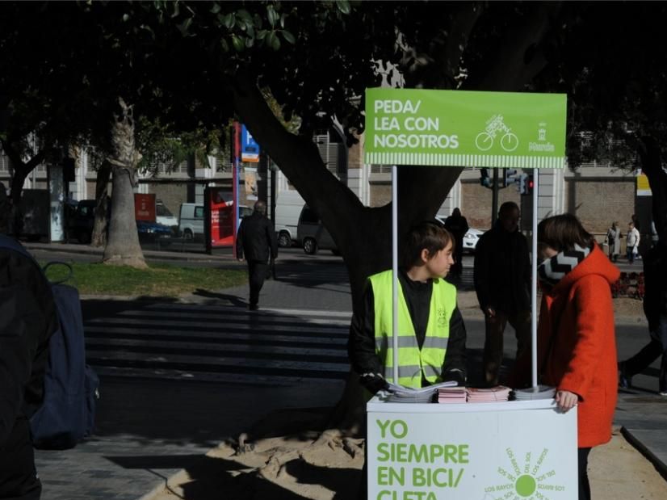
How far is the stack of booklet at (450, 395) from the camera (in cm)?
428.9
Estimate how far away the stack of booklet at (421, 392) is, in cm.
435.5
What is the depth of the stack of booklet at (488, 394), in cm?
433.2
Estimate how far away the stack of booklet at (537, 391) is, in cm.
442.2
